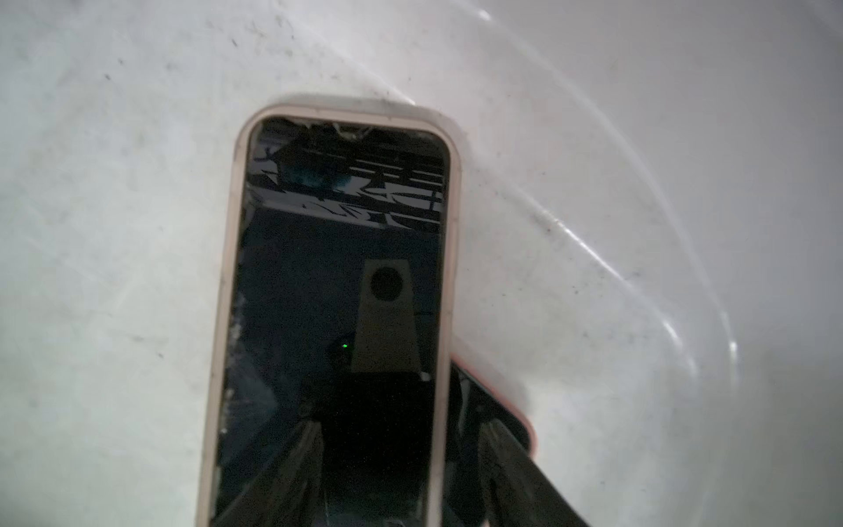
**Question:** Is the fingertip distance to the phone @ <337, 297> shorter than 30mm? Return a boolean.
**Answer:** False

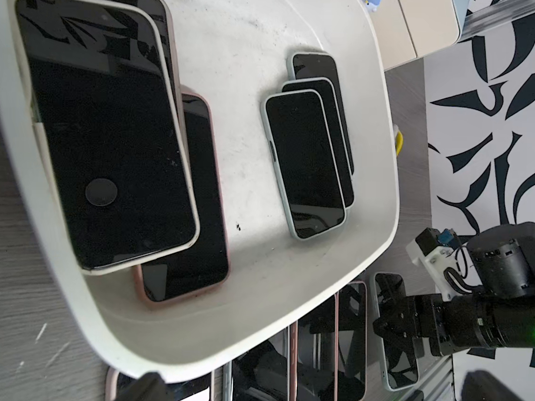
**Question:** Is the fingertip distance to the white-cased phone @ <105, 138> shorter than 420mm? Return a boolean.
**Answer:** True

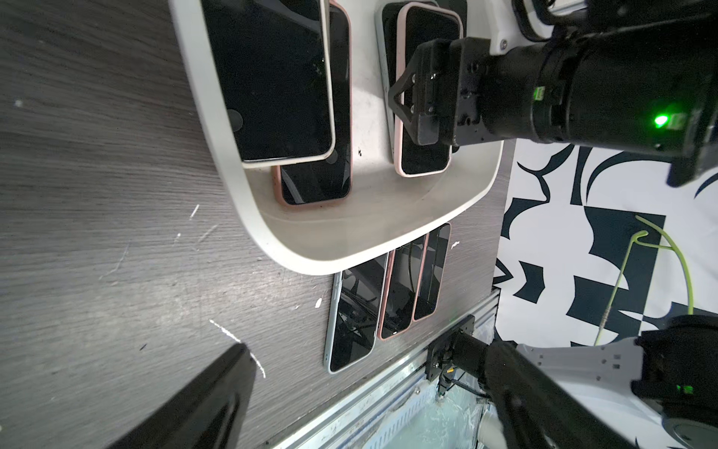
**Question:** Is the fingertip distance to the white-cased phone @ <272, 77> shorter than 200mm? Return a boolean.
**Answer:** True

